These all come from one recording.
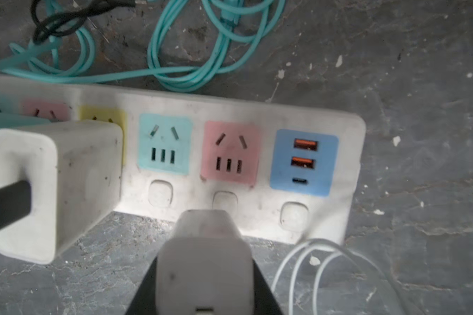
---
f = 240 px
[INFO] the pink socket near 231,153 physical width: 3 cm
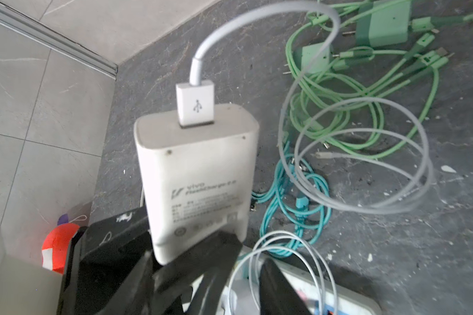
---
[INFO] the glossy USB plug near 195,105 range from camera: 9 cm
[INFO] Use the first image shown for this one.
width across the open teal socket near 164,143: 3 cm
